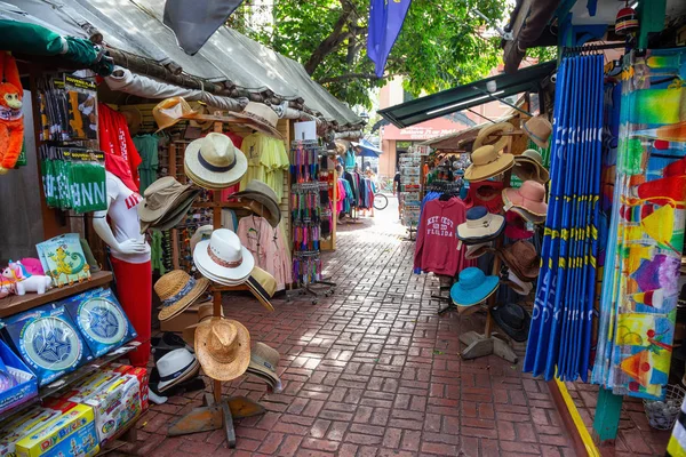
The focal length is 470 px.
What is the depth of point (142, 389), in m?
3.100
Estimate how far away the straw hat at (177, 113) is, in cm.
323.4
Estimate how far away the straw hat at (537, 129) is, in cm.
428.1
